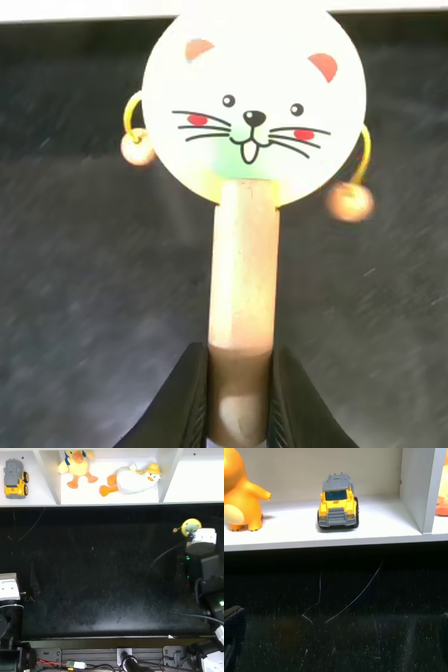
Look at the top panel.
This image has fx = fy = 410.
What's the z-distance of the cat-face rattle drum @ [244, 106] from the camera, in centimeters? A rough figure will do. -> 9 cm
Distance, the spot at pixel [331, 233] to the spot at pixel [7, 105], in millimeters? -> 224 mm
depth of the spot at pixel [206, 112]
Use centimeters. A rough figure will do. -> 9 cm
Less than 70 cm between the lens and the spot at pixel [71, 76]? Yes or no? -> yes
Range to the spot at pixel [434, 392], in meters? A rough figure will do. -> 0.22 m
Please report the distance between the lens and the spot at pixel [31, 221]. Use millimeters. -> 252 mm
